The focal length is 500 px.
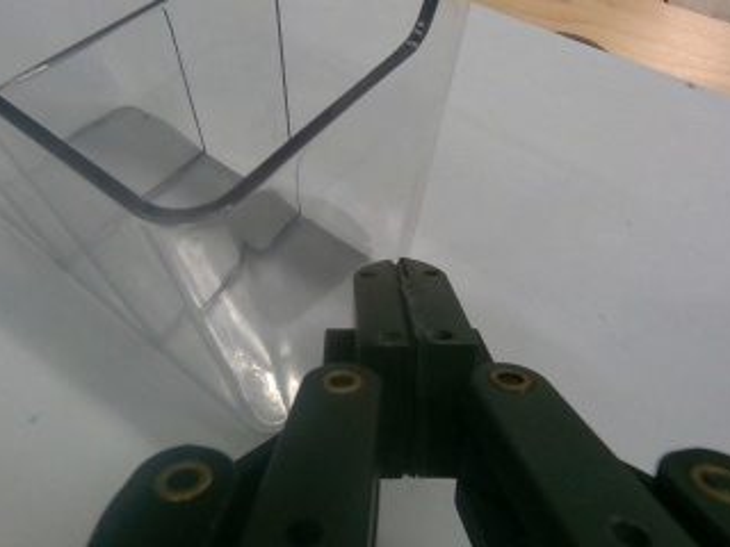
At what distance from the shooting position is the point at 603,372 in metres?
0.137

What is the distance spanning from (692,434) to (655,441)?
10 millimetres

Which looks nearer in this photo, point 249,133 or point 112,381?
point 112,381

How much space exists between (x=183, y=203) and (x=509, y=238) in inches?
4.14

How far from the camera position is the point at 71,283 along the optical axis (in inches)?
5.55

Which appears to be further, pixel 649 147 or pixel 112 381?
pixel 649 147

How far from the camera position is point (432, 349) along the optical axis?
0.076 meters

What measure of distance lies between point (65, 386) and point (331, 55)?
157 millimetres

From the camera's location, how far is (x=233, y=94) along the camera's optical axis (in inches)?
7.36

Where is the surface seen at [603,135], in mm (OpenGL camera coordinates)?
(89, 52, -188)

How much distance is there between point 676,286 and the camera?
6.04 inches

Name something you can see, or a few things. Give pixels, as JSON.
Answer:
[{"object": "clear bin", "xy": [211, 172]}]

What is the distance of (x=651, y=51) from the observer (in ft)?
0.834

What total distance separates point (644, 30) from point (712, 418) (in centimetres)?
22.0

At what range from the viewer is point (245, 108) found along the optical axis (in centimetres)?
18.4

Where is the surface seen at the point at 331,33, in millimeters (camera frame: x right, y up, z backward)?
(-14, 104, -212)

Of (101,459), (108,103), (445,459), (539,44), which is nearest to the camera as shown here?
(445,459)

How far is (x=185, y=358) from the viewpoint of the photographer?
0.369 ft
